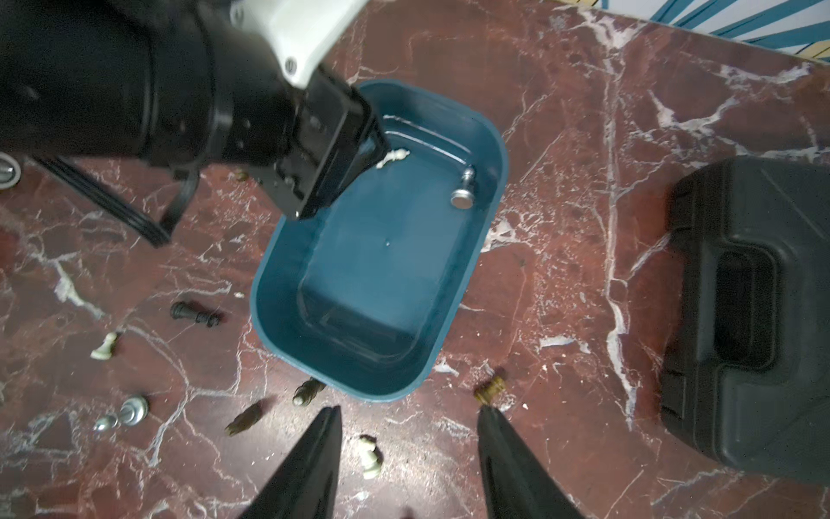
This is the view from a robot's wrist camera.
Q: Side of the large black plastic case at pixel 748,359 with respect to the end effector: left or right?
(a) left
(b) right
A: b
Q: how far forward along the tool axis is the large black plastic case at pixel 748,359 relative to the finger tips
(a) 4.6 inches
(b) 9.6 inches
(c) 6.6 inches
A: a
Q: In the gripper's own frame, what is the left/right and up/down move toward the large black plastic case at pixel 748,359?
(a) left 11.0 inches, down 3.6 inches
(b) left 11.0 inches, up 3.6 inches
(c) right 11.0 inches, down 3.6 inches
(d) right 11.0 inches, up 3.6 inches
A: c
